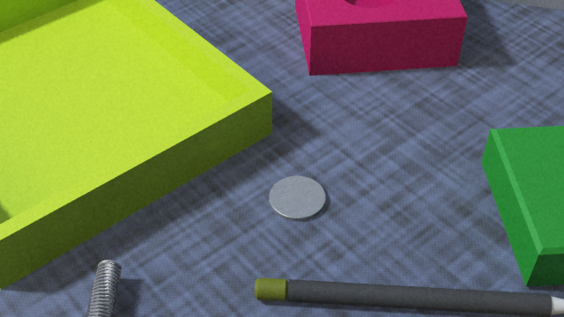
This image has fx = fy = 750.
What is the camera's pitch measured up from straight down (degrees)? 44
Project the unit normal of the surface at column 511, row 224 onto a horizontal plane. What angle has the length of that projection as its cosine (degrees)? 0
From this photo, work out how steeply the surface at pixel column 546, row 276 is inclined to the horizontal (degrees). 90
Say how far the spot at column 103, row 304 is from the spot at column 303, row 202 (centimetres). 7.9
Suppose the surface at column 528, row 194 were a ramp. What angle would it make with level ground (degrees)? 0
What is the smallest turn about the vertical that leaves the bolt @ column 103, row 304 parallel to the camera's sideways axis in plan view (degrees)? 89
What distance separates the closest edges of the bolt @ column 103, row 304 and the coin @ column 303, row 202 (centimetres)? 5.7
